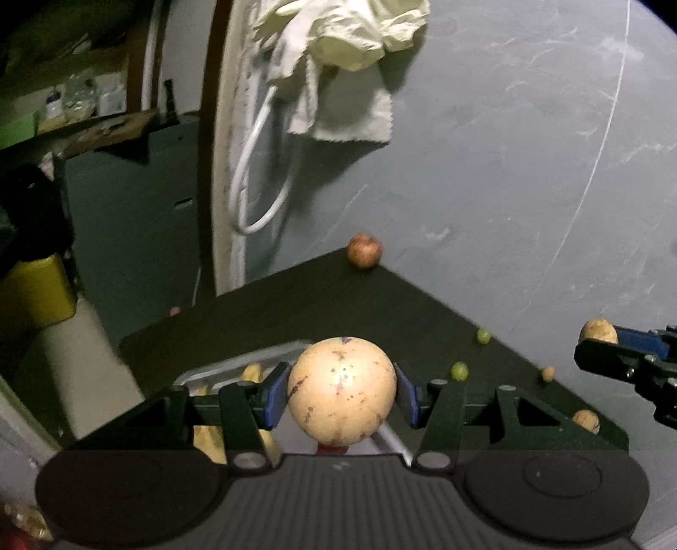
> In top-left-origin pixel coordinates, is the y of the pale yellow round fruit at (342, 386) minus the y of the small brown fruit at (365, 251) negative or positive?
Positive.
> Would the pale yellow round fruit at (342, 386) need a longer hook than the small brown fruit at (365, 251) to pull it in to the camera?
No.
> If fog creeps into the image from the bottom edge, which of the small brown fruit at (365, 251) or the pale yellow round fruit at (342, 386) is swallowed first?
The pale yellow round fruit.
